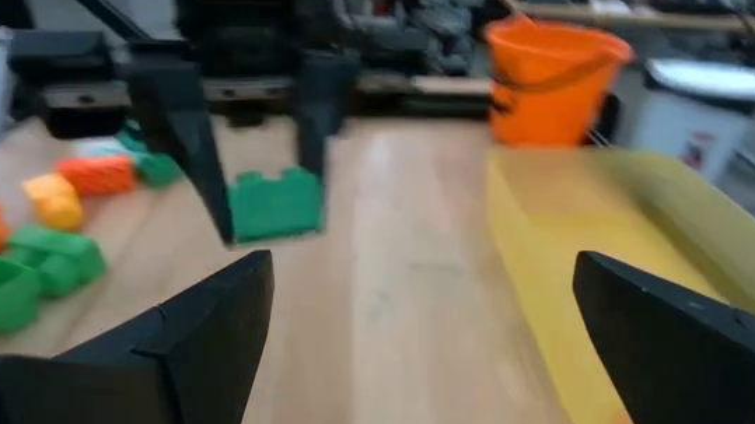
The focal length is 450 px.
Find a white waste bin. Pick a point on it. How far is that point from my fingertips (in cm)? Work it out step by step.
Where the fingertips would meet: pixel (428, 269), depth: about 10.9 cm
White waste bin: pixel (705, 97), depth: about 173.3 cm
Forward = object depth - fingertip depth = 173.3 - 10.9 = 162.4 cm
Right of the fingertips: about 122.9 cm
Down from the fingertips: about -38.6 cm
Distance = sqrt(forward^2 + right^2 + down^2) = sqrt(162.4^2 + 122.9^2 + (-38.6)^2) = 207.3 cm
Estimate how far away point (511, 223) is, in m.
0.357
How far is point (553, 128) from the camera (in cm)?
53.8
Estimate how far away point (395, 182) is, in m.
0.493
